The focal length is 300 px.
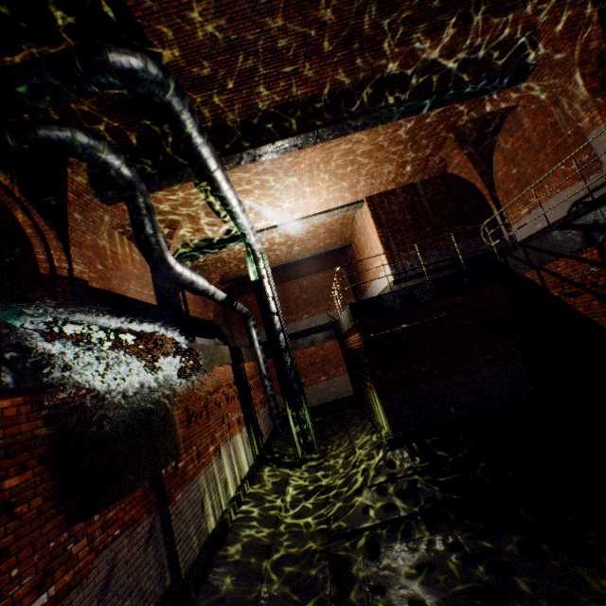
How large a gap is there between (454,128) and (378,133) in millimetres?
3216

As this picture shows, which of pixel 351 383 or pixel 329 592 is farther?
pixel 351 383

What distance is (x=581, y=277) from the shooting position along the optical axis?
23.4ft

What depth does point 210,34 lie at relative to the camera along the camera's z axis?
5.49m

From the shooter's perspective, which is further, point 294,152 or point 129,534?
point 294,152

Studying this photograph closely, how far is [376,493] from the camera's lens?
298 inches

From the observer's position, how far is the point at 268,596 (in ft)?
17.0

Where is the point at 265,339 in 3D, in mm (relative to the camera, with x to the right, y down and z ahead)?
(-2719, 2651, 22031)

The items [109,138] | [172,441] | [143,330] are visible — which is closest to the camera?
[172,441]

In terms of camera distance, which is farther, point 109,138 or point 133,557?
point 109,138

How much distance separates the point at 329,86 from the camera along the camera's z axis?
23.4 ft

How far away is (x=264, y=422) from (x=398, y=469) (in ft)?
24.7

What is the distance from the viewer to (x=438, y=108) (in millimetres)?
8461

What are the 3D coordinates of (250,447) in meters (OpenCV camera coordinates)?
(-1.91, 5.24, 10.99)

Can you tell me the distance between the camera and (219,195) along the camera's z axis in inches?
359

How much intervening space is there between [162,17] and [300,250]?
12.5 m

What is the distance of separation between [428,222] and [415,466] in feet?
29.8

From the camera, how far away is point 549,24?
7043 millimetres

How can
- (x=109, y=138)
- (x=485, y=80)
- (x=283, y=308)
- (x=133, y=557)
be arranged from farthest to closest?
(x=283, y=308) > (x=485, y=80) > (x=109, y=138) > (x=133, y=557)

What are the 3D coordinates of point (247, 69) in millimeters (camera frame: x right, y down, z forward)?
(-1154, -4863, 6312)

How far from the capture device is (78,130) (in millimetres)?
5730

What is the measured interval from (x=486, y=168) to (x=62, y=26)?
13.2 meters

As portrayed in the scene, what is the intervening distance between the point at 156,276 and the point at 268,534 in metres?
9.98
